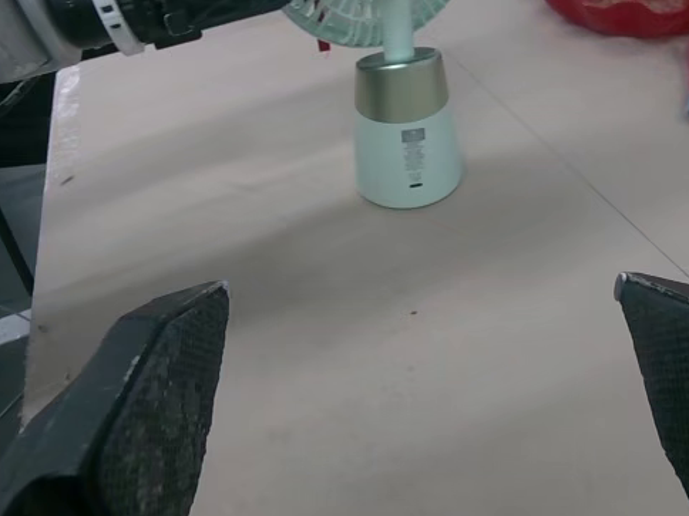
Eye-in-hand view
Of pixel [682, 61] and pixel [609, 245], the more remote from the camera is pixel [682, 61].
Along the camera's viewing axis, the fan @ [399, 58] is 0.338 m out.
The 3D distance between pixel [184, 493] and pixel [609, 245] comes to 0.322 m.
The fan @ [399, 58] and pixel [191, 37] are 0.122 m apart.
